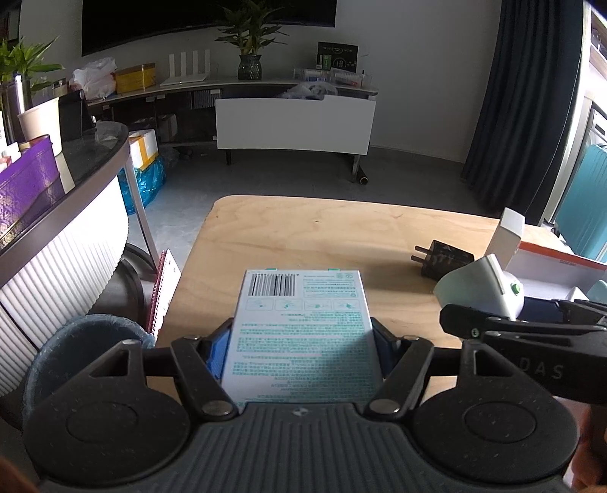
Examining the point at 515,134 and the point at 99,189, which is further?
the point at 515,134

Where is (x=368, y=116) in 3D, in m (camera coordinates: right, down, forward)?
(0.249, -0.531, 0.938)

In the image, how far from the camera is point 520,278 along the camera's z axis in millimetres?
254

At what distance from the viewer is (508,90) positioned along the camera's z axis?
90.4cm

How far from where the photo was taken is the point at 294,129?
0.98m

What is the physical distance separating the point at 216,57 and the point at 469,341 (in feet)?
4.80

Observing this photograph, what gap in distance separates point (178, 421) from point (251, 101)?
40.96 inches

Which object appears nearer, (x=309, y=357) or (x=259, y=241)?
(x=309, y=357)

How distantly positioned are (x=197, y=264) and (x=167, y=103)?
1225 millimetres

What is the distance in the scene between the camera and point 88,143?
0.36m

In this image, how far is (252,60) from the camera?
0.96 meters

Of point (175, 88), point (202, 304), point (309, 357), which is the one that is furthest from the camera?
point (175, 88)

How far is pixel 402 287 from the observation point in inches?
9.71

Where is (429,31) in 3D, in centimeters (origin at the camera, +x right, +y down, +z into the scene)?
(63.4, -113.6, 95.5)

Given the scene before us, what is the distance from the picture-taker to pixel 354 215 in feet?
1.07

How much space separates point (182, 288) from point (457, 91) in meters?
1.61

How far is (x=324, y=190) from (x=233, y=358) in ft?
3.62

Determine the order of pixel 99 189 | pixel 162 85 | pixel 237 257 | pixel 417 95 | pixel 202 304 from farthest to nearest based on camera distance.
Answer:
pixel 417 95 > pixel 162 85 > pixel 99 189 > pixel 237 257 > pixel 202 304

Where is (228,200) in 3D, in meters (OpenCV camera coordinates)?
(-0.089, -0.072, 0.333)

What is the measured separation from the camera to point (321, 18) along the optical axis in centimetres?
94.7

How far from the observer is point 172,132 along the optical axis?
118.9cm

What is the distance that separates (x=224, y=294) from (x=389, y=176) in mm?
1285
